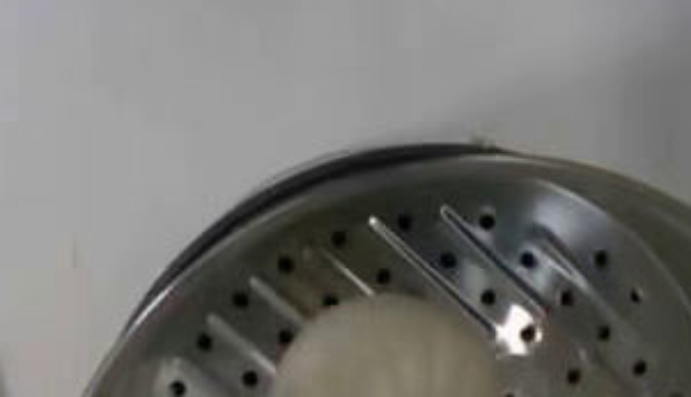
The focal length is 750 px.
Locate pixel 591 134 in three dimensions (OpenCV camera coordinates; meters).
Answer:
(0.153, -0.040, 0.471)

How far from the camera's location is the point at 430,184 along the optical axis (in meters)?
0.31

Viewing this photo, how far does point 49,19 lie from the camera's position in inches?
16.92

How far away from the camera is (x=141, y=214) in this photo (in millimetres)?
444

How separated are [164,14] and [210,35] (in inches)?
1.09

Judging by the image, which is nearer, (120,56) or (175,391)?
(175,391)

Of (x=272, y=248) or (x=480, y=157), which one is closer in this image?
(x=480, y=157)

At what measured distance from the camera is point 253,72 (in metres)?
0.45

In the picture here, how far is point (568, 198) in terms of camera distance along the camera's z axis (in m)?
0.31

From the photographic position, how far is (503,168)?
9.88 inches

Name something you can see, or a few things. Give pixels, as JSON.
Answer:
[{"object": "steamed baozi", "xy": [391, 379]}]

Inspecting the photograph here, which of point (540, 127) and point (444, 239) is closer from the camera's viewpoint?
point (444, 239)

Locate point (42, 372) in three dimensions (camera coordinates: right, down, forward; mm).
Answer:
(-181, 104, 444)

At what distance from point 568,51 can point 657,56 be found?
59 millimetres

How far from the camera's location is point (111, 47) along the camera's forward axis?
0.43m

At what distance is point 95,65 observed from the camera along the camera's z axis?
43.5 cm

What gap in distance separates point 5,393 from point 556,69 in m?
0.39

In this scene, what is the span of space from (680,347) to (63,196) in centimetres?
33.9
